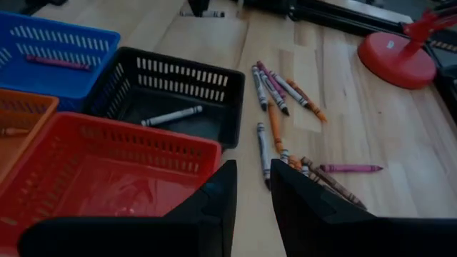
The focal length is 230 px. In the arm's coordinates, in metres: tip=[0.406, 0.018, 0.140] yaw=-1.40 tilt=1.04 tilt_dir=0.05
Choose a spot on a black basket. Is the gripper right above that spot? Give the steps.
Black basket: pixel (151, 84)
Spot straight below the gripper: (211, 241)
Gap right in the image ≈ -0.092 m
Gap up in the image ≈ 0.183 m
Image right, in the arm's axes = (cos(yaw), sin(yaw)) = (cos(-1.40), sin(-1.40)) = (0.170, -0.985)
Image up, in the arm's axes = (-sin(yaw), cos(yaw)) = (0.985, 0.170)
Move = gap right × image right + gap up × image up = -0.092 × (0.170, -0.985) + 0.183 × (0.985, 0.170) = (0.165, 0.122) m
New position = tip + move = (0.406, 0.018) + (0.165, 0.122) = (0.571, 0.140) m
Distance to move = √(0.165² + 0.122²) = 0.205 m
Lined up (within 0.02 m)? 0.205 ≥ 0.02, so no
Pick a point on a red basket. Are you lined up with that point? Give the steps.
Red basket: pixel (102, 167)
Spot straight below the gripper: (211, 241)
Gap right in the image ≈ -0.119 m
Gap up in the image ≈ 0.065 m
Image right, in the arm's axes = (cos(yaw), sin(yaw)) = (cos(-1.40), sin(-1.40)) = (0.170, -0.985)
Image up, in the arm's axes = (-sin(yaw), cos(yaw)) = (0.985, 0.170)
Move = gap right × image right + gap up × image up = -0.119 × (0.170, -0.985) + 0.065 × (0.985, 0.170) = (0.044, 0.128) m
New position = tip + move = (0.406, 0.018) + (0.044, 0.128) = (0.450, 0.146) m
Distance to move = √(0.044² + 0.128²) = 0.135 m
Lined up (within 0.02 m)? 0.135 ≥ 0.02, so no
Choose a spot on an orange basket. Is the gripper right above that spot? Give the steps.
Orange basket: pixel (27, 109)
Spot straight below the gripper: (211, 241)
Gap right in the image ≈ -0.192 m
Gap up in the image ≈ 0.100 m
Image right, in the arm's axes = (cos(yaw), sin(yaw)) = (cos(-1.40), sin(-1.40)) = (0.170, -0.985)
Image up, in the arm's axes = (-sin(yaw), cos(yaw)) = (0.985, 0.170)
Move = gap right × image right + gap up × image up = -0.192 × (0.170, -0.985) + 0.100 × (0.985, 0.170) = (0.066, 0.206) m
New position = tip + move = (0.406, 0.018) + (0.066, 0.206) = (0.472, 0.224) m
Distance to move = √(0.066² + 0.206²) = 0.216 m
Lined up (within 0.02 m)? 0.216 ≥ 0.02, so no
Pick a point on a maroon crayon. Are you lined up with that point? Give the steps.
Maroon crayon: pixel (329, 168)
Spot straight below the gripper: (211, 241)
Gap right in the image ≈ 0.141 m
Gap up in the image ≈ 0.088 m
Image right, in the arm's axes = (cos(yaw), sin(yaw)) = (cos(-1.40), sin(-1.40)) = (0.170, -0.985)
Image up, in the arm's axes = (-sin(yaw), cos(yaw)) = (0.985, 0.170)
Move = gap right × image right + gap up × image up = 0.141 × (0.170, -0.985) + 0.088 × (0.985, 0.170) = (0.111, -0.124) m
New position = tip + move = (0.406, 0.018) + (0.111, -0.124) = (0.517, -0.106) m
Distance to move = √(0.111² + (-0.124)²) = 0.166 m
Lined up (within 0.02 m)? 0.166 ≥ 0.02, so no
